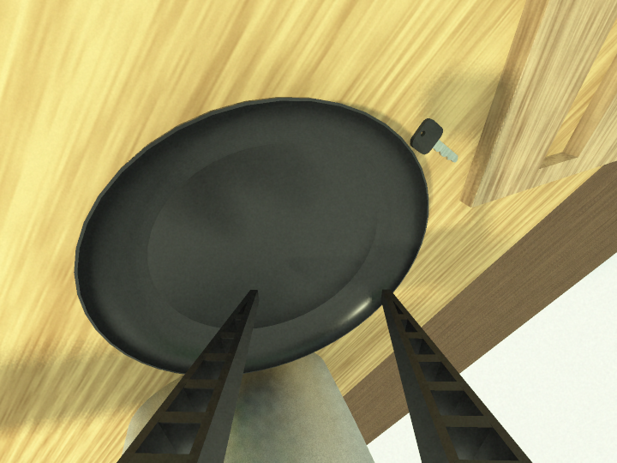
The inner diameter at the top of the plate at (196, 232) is 0.224 m.
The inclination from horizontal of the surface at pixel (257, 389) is 86 degrees.
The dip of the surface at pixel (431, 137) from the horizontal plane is 0 degrees.
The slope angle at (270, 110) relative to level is 43 degrees.
